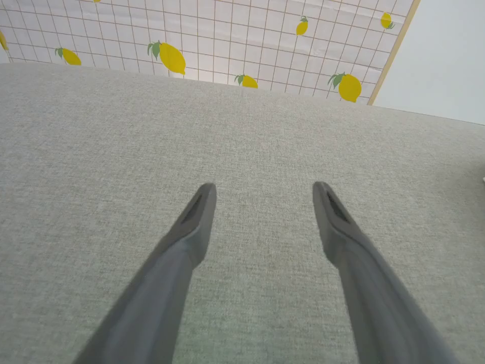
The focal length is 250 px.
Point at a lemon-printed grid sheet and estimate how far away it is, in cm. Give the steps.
Position in the image: (298, 47)
Endpoints: (7, 51), (390, 51)
Size in pixels = 390 - 7 = 383 px
Real size: about 125.0 cm
Depth = focal length * real size / size in pixels = 250 * 125.0 / 383 = 81.6 cm
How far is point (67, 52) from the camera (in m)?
0.79
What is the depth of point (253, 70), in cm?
80.7
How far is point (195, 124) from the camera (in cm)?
24.0
